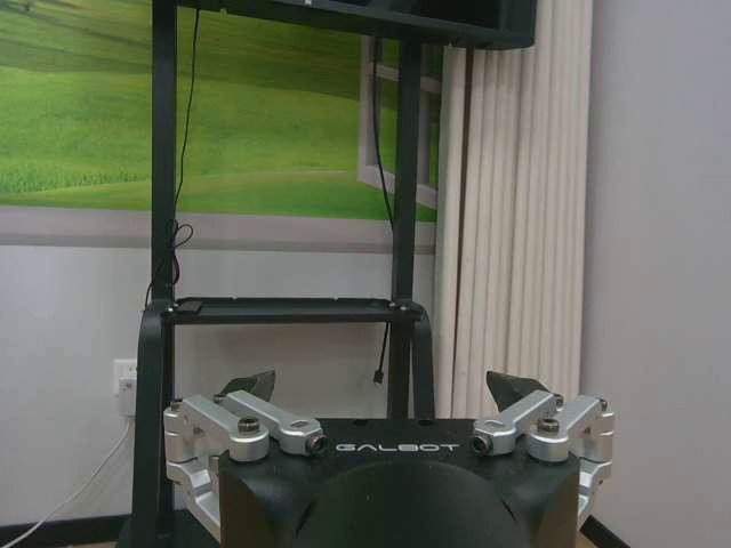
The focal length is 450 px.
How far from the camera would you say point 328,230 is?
3.582ft

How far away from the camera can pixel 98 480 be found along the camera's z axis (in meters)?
1.02

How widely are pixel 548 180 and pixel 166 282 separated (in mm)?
878

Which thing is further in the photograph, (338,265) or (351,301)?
(338,265)

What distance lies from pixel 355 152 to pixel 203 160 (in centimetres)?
35.5

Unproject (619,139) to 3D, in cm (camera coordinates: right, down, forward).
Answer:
(59.6, -31.7, 101.9)

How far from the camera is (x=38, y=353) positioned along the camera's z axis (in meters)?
0.97

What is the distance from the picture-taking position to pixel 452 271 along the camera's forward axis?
3.362 feet

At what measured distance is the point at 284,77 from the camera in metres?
1.04

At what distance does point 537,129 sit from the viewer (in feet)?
3.40

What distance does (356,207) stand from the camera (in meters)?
1.10

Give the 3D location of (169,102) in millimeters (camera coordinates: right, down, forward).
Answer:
(-372, -342, 864)

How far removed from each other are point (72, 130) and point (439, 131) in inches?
32.91

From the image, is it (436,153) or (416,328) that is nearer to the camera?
(416,328)

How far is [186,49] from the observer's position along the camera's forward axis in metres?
0.98

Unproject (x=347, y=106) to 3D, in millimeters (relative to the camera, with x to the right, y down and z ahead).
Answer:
(-31, -412, 1075)

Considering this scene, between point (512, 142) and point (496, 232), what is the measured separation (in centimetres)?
21.1

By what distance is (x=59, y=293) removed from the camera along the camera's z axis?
38.26 inches

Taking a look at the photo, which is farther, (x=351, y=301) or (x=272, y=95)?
(x=272, y=95)

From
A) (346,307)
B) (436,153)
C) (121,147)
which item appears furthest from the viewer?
(436,153)

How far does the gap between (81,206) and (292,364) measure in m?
0.59

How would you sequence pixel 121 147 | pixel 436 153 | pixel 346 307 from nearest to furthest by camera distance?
pixel 346 307, pixel 121 147, pixel 436 153

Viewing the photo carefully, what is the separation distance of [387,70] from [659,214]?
0.69 metres
